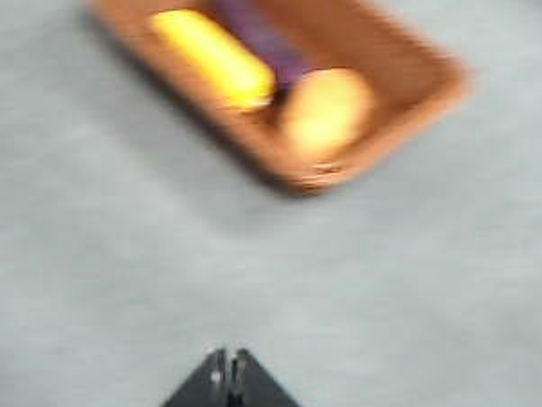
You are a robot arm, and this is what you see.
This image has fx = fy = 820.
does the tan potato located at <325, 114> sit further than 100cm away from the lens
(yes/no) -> no
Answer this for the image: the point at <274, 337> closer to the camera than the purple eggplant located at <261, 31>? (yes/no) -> yes
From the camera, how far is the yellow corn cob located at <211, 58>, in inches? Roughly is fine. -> 25in
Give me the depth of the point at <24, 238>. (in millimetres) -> 593mm
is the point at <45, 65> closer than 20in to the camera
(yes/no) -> no
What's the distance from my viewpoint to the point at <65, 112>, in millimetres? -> 674mm
